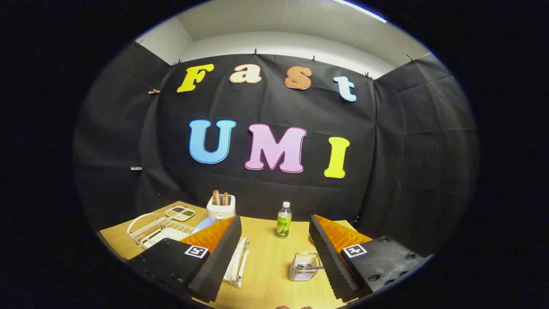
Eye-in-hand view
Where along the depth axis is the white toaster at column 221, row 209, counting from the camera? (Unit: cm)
50.1
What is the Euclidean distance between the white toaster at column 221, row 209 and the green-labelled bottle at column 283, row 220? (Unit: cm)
25.8
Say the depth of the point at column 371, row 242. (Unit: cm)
6.3
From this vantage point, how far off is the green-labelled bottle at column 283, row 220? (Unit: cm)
52.9
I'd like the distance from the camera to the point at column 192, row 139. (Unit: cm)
77.1
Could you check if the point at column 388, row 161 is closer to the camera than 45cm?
No.
